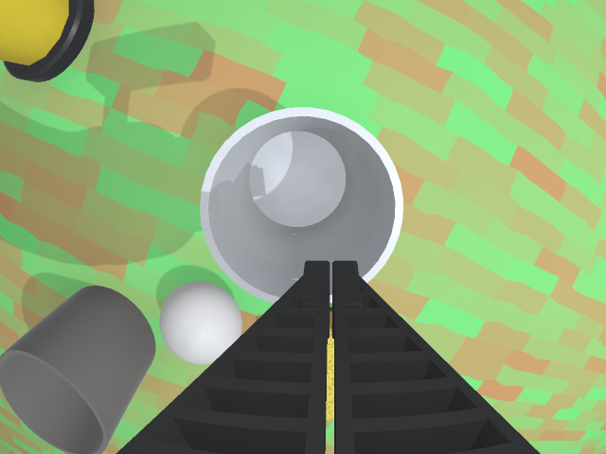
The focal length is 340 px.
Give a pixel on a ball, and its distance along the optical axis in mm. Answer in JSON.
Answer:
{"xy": [200, 322], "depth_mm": 191}

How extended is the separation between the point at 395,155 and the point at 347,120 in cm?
12.7

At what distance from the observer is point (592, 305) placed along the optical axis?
263mm

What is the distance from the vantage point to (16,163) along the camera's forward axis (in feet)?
0.695

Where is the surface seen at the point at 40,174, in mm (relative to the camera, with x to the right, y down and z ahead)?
(-213, -42, 216)

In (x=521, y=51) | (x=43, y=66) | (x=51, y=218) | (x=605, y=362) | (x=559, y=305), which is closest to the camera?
(x=43, y=66)

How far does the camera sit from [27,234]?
22.6 centimetres

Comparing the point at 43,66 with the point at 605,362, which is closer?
the point at 43,66

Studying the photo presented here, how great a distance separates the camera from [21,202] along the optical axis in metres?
0.220

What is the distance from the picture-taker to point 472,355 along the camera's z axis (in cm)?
26.6

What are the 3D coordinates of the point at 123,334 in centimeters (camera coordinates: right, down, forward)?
(-12.8, 7.6, 21.0)

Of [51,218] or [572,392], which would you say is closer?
[51,218]

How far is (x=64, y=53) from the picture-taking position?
181 millimetres

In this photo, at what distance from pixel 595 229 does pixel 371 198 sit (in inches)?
10.53

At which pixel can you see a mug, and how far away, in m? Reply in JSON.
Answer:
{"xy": [299, 200], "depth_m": 0.224}

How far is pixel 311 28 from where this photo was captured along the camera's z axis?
201 mm

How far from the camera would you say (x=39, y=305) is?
0.242 metres

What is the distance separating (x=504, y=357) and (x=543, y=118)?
221 mm
